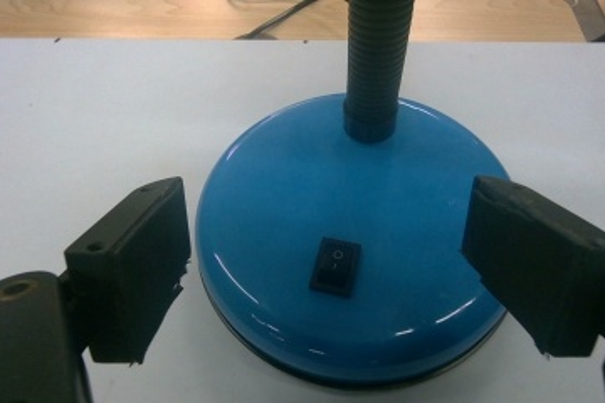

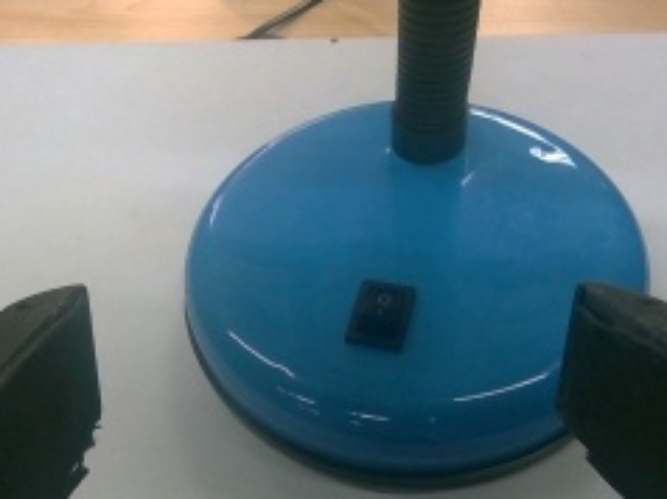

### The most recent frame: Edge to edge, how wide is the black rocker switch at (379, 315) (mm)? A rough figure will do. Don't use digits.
fifteen millimetres

